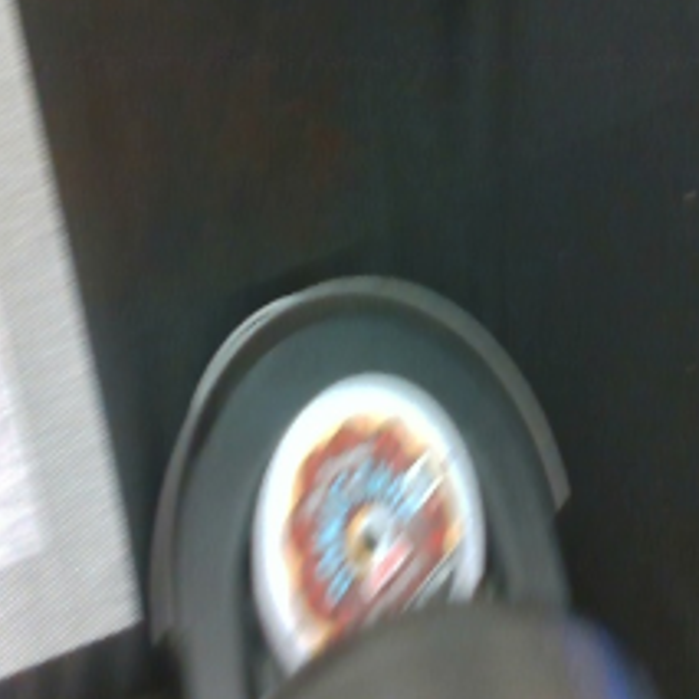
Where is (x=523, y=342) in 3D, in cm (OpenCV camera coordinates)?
(10.5, -0.3, 48.3)

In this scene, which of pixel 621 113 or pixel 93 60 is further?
pixel 621 113

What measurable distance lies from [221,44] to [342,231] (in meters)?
0.097

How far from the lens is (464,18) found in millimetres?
469

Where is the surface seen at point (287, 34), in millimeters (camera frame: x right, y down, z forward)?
(-35, -119, 458)

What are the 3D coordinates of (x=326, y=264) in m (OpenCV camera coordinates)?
(-0.013, -0.033, 0.468)

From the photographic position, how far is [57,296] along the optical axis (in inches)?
17.85

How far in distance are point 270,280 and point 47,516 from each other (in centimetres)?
15.3

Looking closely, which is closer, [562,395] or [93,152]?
[93,152]

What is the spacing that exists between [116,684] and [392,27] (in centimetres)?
29.6

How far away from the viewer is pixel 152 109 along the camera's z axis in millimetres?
452

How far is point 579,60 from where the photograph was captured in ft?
1.569

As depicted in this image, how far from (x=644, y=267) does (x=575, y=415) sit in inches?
2.88

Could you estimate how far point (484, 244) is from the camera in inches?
18.81

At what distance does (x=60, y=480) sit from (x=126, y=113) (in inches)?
5.59

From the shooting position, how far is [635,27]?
1.579ft

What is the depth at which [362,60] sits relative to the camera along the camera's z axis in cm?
46.4

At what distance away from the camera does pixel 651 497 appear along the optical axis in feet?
1.632

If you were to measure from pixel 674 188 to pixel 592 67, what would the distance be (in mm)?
71

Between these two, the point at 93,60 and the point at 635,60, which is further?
the point at 635,60

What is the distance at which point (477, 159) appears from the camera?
475 millimetres
